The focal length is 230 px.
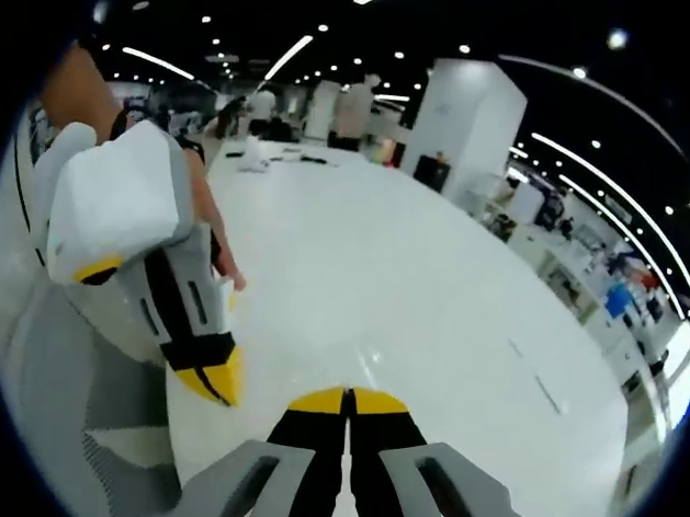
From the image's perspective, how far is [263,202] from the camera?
0.572 metres

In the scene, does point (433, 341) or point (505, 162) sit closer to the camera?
point (433, 341)

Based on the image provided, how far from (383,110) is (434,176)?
3.106 m

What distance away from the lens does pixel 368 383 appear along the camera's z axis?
0.251 m

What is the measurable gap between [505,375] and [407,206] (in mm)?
681

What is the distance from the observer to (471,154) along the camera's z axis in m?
2.022

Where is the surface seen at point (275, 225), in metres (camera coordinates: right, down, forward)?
(-0.151, -0.075, 0.491)

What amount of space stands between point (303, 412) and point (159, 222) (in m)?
0.097

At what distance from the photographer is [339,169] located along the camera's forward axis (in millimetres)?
1053

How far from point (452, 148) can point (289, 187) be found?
7.092 feet

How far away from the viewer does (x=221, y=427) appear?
0.160m

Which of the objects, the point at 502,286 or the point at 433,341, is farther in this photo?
the point at 502,286

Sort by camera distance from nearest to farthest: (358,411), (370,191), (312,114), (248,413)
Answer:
(358,411) → (248,413) → (370,191) → (312,114)

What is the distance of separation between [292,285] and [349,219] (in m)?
0.302

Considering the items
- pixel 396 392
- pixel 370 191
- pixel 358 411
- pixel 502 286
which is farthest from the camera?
pixel 370 191

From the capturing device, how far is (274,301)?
1.048 ft

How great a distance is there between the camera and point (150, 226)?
0.069 m

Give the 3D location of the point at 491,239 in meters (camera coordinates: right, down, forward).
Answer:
(0.656, -0.096, 0.889)

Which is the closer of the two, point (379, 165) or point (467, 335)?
point (467, 335)

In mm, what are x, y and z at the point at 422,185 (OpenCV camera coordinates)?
(467, -445, 1301)

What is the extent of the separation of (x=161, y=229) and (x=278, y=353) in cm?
22.0

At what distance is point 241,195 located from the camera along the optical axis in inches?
22.68

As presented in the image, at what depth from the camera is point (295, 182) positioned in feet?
2.468
